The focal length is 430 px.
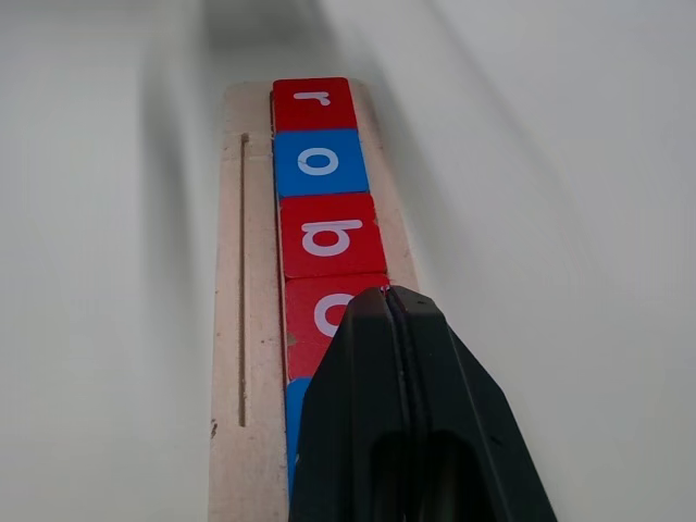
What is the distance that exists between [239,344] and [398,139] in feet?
0.337

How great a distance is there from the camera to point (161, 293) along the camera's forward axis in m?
0.134

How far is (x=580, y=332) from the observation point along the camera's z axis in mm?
135

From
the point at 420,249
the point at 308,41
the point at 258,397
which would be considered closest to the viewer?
the point at 258,397

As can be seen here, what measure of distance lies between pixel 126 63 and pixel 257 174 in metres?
0.094

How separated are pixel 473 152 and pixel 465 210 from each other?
0.030m

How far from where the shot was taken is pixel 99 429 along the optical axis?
0.114 meters

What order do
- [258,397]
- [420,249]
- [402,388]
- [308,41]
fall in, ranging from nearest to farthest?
[402,388], [258,397], [420,249], [308,41]

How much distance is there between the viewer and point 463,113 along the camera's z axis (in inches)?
7.28

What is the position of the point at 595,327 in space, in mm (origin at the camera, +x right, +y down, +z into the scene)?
(80, 21, 136)

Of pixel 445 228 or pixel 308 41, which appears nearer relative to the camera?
pixel 445 228

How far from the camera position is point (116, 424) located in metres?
0.115

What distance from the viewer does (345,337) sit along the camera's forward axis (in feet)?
0.247

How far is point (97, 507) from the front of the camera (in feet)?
0.345

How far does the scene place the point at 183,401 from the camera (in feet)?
0.387

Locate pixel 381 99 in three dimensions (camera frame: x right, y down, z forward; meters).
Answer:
(0.016, -0.070, 0.186)

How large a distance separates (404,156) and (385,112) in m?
0.026

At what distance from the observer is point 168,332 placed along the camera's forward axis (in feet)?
0.420

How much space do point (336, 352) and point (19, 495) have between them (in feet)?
0.313

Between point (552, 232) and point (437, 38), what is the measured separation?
0.119m

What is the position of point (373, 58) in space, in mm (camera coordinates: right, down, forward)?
(14, -95, 200)

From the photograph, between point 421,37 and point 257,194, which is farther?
point 421,37

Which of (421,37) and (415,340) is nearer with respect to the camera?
(415,340)
